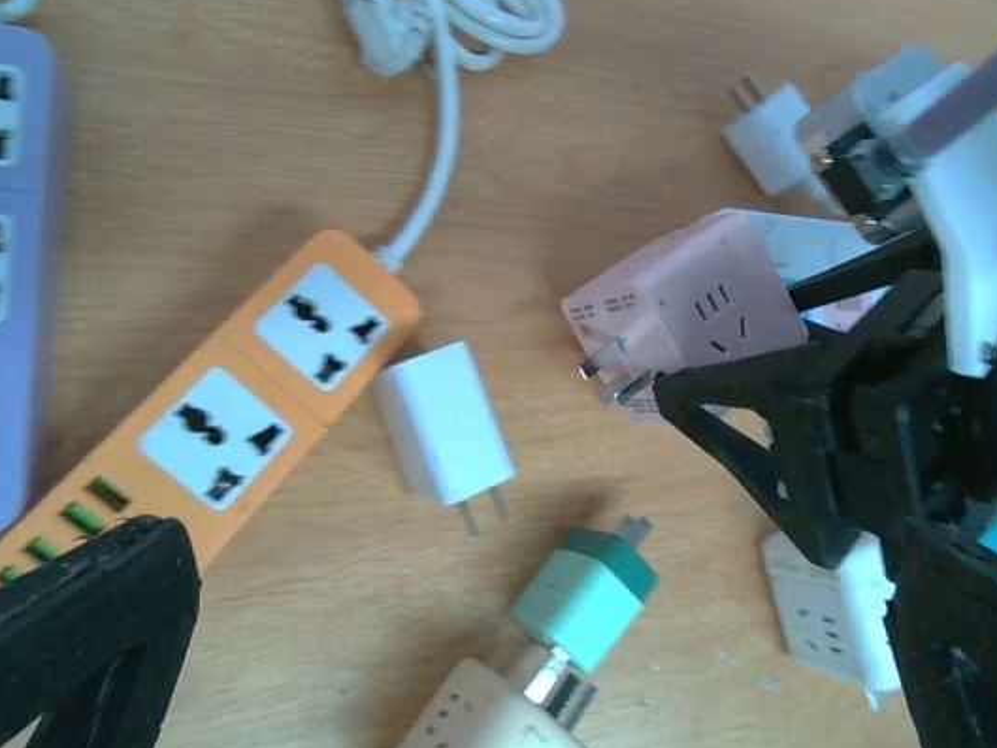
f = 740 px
Would the orange plastic power strip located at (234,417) have to move leftward in the image to sit directly above or below the white charger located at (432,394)?
no
To make space for a caption beside the white charger, away from the orange plastic power strip, should the image be padded on the left or right edge?
right
